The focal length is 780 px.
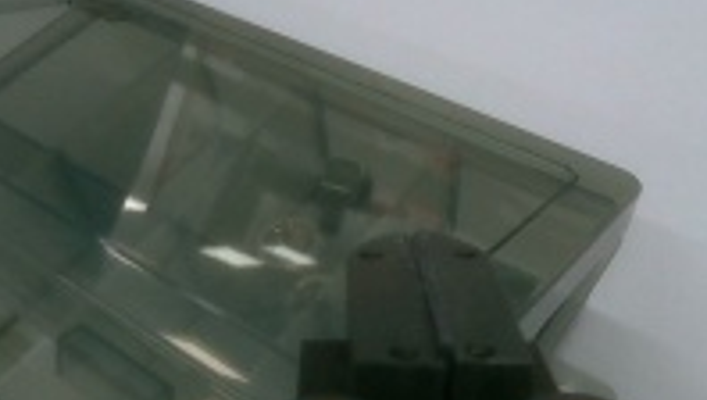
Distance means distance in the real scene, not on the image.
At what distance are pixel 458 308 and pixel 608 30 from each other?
0.819ft

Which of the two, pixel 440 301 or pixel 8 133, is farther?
pixel 8 133

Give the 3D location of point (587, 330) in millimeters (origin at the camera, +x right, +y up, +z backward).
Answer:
(66, -37, -219)

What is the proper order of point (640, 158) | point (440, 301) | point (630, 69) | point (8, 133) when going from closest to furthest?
point (440, 301) < point (8, 133) < point (640, 158) < point (630, 69)

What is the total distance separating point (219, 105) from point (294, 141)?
0.093 ft

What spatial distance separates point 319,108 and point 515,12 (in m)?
0.123

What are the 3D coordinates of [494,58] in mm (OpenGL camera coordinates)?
(54, 53, -300)

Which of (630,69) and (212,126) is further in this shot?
(630,69)

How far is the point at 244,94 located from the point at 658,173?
5.37 inches

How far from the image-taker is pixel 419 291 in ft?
0.305

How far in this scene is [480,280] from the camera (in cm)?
9.4

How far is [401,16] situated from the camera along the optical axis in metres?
0.322

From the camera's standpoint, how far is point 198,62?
0.823 feet

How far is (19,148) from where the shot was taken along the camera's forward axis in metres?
0.214

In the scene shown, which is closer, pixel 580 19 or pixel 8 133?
pixel 8 133

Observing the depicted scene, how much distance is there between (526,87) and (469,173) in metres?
0.092

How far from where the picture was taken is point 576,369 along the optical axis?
0.691 feet

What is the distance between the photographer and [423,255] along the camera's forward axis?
10.2 centimetres

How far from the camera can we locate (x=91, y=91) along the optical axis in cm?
23.9

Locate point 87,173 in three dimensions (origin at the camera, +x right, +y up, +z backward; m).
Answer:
(-0.074, 0.007, -0.216)

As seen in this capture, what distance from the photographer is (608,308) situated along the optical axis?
0.222m

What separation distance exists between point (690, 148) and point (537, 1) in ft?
0.310

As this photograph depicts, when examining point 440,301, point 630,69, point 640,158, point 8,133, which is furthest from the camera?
point 630,69
